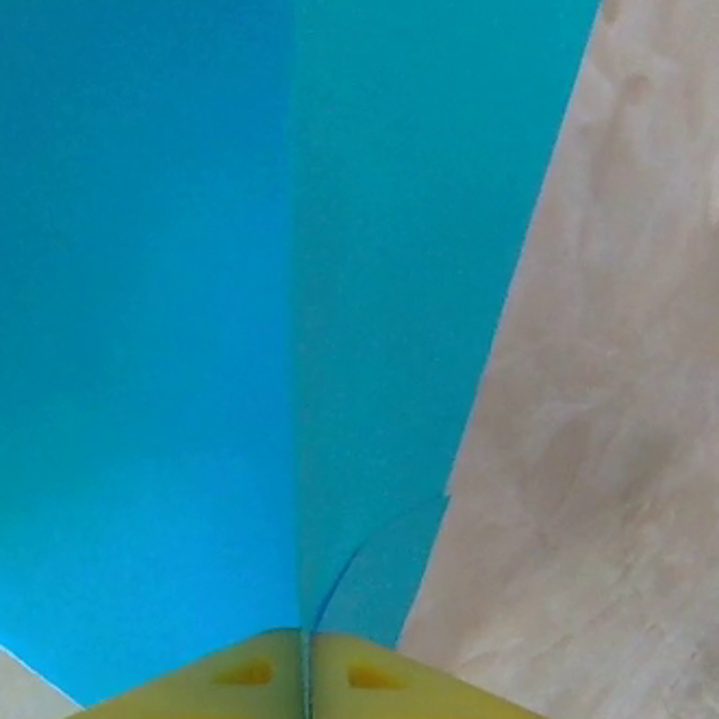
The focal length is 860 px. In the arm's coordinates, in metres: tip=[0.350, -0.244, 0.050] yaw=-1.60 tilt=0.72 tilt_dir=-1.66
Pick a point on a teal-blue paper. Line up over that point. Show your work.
Teal-blue paper: pixel (266, 79)
Where the gripper would land: (152, 530)
Offset right in the picture ≈ 0.019 m
Offset up in the picture ≈ 0.057 m
Picture right, in the arm's axes = (cos(yaw), sin(yaw)) = (cos(-1.60), sin(-1.60)) = (-0.029, -1.000)
Picture up, in the arm's axes = (-sin(yaw), cos(yaw)) = (1.000, -0.029)
Move = offset right × picture right + offset up × picture up = 0.019 × (-0.029, -1.000) + 0.057 × (1.000, -0.029) = (0.056, -0.021) m
Goal = tip + move = (0.350, -0.244) + (0.056, -0.021) = (0.406, -0.265) m
Distance to move = √(0.056² + (-0.021)²) = 0.060 m
Lined up already (within 0.02 m)? 0.060 ≥ 0.02, so no
